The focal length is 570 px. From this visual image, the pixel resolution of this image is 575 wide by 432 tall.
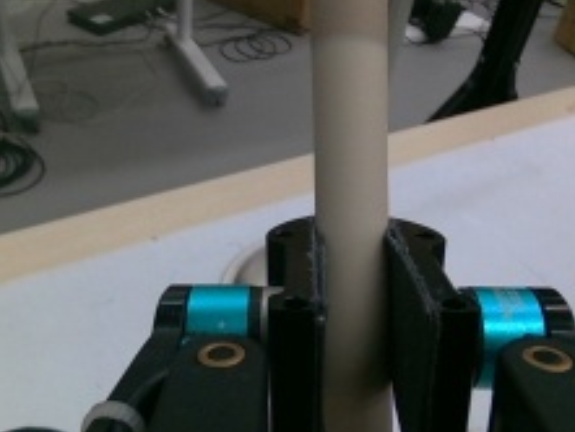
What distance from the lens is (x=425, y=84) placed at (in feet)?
7.34

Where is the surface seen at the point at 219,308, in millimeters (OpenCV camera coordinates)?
(-10, 14, 83)

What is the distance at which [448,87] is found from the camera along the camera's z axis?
2.25m

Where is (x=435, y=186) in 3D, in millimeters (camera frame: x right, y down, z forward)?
(146, -29, 557)

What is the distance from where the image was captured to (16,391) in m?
0.34

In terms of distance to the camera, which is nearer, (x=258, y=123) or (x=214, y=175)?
(x=214, y=175)

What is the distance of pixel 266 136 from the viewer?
1.79 metres

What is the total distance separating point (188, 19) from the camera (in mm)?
2059

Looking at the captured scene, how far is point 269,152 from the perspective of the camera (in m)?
1.72

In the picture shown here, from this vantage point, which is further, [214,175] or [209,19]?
[209,19]

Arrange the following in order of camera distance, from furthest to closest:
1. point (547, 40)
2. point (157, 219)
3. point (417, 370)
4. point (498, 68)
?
point (547, 40) > point (498, 68) > point (157, 219) > point (417, 370)

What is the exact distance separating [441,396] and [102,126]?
1.77m

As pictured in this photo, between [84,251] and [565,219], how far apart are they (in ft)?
1.44

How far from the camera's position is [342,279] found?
0.10m

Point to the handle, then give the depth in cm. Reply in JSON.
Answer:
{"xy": [349, 97], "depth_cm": 9.5}

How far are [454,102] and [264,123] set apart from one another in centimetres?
59.7

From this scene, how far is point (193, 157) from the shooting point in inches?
65.32

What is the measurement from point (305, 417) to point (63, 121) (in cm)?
180.6
